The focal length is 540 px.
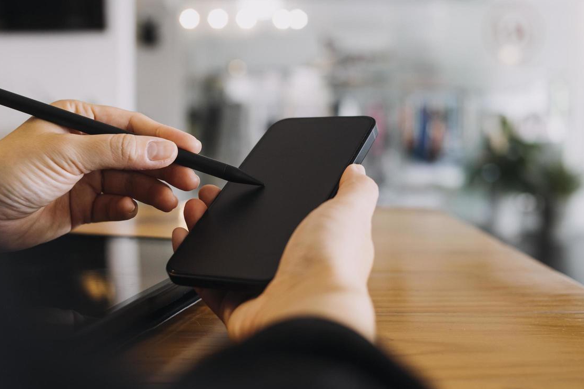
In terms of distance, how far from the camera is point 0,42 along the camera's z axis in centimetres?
232

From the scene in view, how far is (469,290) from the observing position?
19.8 inches

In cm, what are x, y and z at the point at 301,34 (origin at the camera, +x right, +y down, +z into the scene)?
(7, -114, 380)

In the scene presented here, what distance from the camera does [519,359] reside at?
0.34 meters

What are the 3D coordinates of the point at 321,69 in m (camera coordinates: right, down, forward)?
(0.21, -0.89, 3.82)

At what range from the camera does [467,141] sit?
3852 mm

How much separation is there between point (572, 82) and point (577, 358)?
398 cm

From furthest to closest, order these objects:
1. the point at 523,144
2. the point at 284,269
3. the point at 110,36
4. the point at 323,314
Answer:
the point at 523,144
the point at 110,36
the point at 284,269
the point at 323,314

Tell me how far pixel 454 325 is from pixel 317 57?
3.58 meters

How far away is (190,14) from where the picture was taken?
3.88m

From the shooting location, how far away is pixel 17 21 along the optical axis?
7.51 feet

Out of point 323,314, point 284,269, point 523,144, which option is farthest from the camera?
point 523,144

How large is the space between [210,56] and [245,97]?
0.40 meters

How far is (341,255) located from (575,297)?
27 centimetres

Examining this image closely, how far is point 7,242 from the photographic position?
22.7 inches

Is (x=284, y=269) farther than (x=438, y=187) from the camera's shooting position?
No

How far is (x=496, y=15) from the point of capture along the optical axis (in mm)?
3834

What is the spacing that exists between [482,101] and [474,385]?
383 cm

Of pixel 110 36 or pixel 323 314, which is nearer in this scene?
pixel 323 314

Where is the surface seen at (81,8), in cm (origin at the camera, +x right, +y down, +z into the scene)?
(-95, -84, 233)

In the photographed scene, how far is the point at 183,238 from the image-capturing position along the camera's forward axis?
0.45 meters

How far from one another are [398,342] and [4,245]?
440mm

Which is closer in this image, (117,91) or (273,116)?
(117,91)
